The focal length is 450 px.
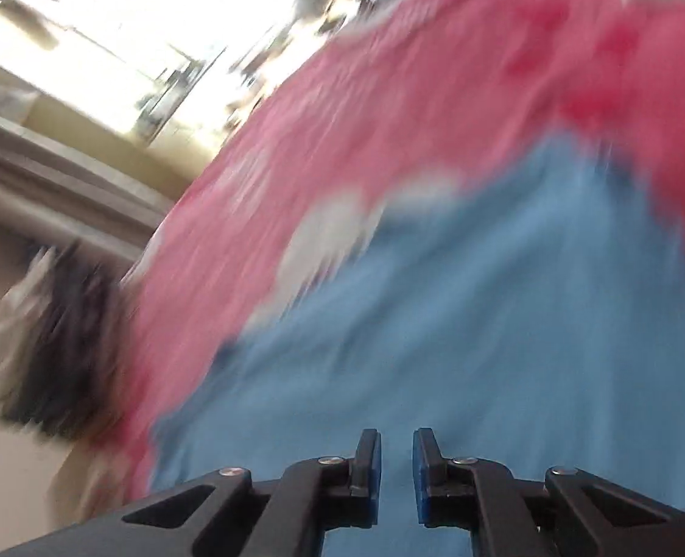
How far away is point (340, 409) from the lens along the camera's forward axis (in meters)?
0.257

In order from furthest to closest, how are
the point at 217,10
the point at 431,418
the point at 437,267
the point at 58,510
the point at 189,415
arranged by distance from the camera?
the point at 217,10 → the point at 58,510 → the point at 189,415 → the point at 437,267 → the point at 431,418

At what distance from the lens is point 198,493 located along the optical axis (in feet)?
0.251

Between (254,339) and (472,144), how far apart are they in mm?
228

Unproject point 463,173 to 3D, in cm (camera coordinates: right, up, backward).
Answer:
(7.7, 7.0, -28.5)

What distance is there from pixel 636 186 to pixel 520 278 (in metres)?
0.077

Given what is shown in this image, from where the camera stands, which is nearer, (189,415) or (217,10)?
(189,415)

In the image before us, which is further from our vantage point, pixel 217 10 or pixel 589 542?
pixel 217 10

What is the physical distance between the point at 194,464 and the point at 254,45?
279.4cm

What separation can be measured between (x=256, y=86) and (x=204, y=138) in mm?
495

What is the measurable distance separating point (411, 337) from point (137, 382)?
474 mm

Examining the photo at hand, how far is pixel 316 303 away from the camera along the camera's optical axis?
0.326m

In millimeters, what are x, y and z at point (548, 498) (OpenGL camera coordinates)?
(39, -42, -74)

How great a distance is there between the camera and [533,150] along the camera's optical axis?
0.248 metres

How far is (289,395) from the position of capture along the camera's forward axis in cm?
30.1

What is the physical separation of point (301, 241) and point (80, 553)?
1.134 ft

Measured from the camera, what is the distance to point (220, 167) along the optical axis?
647 mm

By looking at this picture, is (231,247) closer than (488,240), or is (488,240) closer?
(488,240)

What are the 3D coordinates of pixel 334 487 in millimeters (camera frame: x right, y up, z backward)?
(-2, -43, -89)

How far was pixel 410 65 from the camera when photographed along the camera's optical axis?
398mm

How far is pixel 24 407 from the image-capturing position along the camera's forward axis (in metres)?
0.543

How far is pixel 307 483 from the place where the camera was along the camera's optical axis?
81 millimetres

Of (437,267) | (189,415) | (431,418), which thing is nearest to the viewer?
(431,418)
